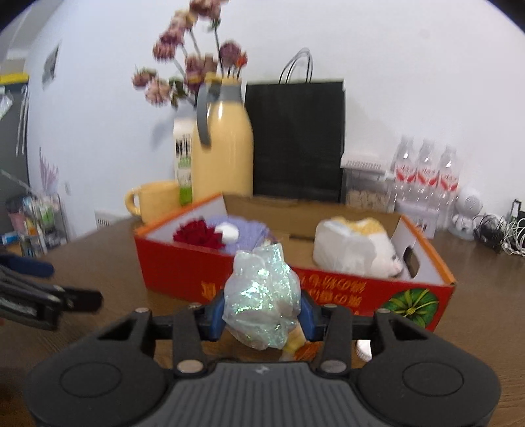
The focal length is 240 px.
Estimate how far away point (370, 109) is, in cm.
53.1
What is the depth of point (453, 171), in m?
0.457
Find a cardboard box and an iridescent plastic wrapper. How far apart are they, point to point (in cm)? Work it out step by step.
Cardboard box: at (179, 270), depth ≈ 23.6 cm
Iridescent plastic wrapper: at (263, 288), depth ≈ 12.1 cm
Difference across the image ≈ 8.5 cm
Depth difference = 23.6 - 12.1 = 11.5 cm
Total distance = sqrt(difference across the image^2 + depth difference^2) = sqrt(8.5^2 + 11.5^2) = 14.3 cm
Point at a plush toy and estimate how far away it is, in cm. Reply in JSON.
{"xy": [360, 248], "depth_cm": 26.2}
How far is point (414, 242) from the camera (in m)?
0.279
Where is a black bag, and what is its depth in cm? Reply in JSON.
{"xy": [298, 120], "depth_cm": 51.7}
